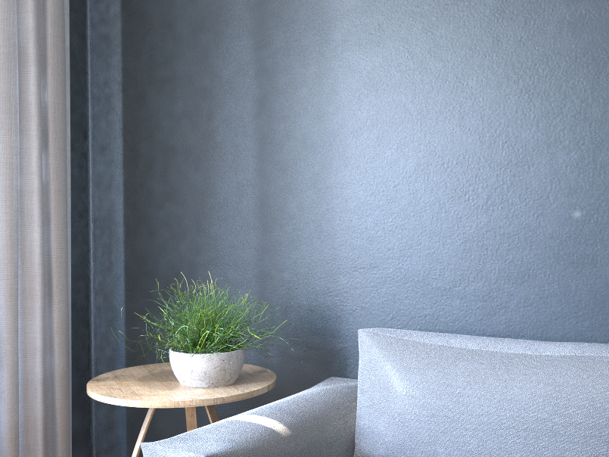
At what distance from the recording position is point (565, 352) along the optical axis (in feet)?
5.45

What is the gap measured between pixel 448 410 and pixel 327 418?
0.36 meters

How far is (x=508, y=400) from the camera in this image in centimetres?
163

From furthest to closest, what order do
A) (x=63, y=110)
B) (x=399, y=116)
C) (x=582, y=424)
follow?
1. (x=63, y=110)
2. (x=399, y=116)
3. (x=582, y=424)

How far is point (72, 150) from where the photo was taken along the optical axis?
2.83 m

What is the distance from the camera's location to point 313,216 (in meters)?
2.35

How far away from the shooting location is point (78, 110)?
286 cm

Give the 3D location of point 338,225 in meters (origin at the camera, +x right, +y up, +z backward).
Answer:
(0.12, 0.01, -2.30)

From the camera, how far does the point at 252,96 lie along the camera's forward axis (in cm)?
249

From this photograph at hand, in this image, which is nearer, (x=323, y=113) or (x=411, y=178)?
(x=411, y=178)

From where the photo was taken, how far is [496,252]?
2.03m

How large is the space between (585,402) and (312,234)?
3.59ft

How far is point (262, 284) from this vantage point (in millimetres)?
2460

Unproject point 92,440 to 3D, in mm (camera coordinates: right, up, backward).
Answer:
(-914, -917, -2891)

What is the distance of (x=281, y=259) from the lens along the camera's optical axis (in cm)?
242

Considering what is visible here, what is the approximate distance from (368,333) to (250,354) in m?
0.72

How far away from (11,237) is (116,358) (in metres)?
0.75

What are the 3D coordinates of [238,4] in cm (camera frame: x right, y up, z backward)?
(-24, 83, -252)

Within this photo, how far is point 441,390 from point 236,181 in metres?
1.17

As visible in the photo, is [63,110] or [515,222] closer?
[515,222]

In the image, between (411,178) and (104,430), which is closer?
(411,178)

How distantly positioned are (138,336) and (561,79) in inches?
73.4

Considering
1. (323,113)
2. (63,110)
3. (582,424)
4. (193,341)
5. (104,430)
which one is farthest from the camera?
(104,430)
